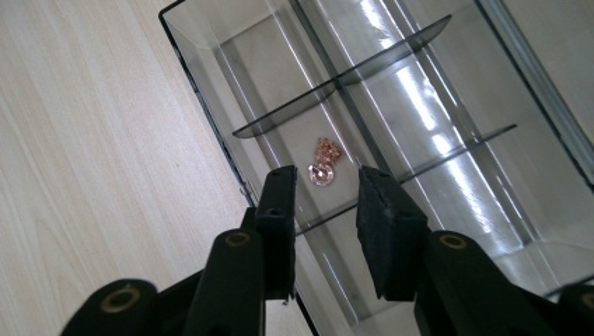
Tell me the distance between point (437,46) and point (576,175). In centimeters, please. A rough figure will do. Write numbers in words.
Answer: Ten centimetres.
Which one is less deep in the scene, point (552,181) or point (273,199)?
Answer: Point (273,199).
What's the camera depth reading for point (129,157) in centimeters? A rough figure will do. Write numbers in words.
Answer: Nineteen centimetres.
